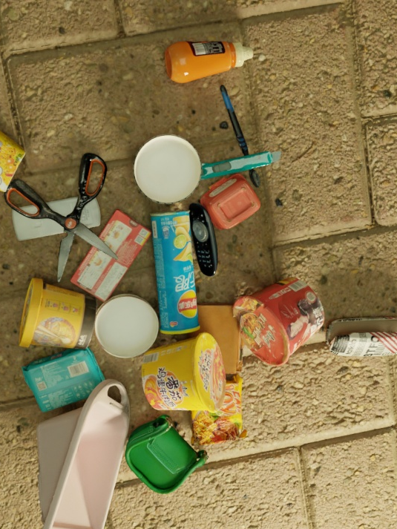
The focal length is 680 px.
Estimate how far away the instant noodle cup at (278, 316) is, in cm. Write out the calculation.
Opposite edges: (241, 338), (323, 306)
Physical span across the view ≈ 15.4 cm
Apparent span = sqrt((323 - 241)^2 + (338 - 306)^2) = 88 px
Depth = focal length * physical span / apparent span = 680 * 15.4 / 88 = 119.0 cm
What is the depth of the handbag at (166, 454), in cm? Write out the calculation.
Opposite edges: (135, 428), (186, 479)
Physical span across the view ≈ 13.2 cm
Apparent span = sqrt((186 - 135)^2 + (479 - 428)^2) = 72 px
Depth = focal length * physical span / apparent span = 680 * 13.2 / 72 = 124.7 cm
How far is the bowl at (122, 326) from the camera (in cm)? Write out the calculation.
Opposite edges: (94, 326), (159, 326)
Physical span across the view ≈ 11.5 cm
Apparent span = 159 - 94 = 65 px
Depth = focal length * physical span / apparent span = 680 * 11.5 / 65 = 120.3 cm
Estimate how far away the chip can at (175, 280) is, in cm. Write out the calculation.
Opposite edges: (169, 212), (180, 334)
Physical span across the view ≈ 21.4 cm
Apparent span = sqrt((180 - 169)^2 + (334 - 212)^2) = 122 px
Depth = focal length * physical span / apparent span = 680 * 21.4 / 122 = 119.3 cm
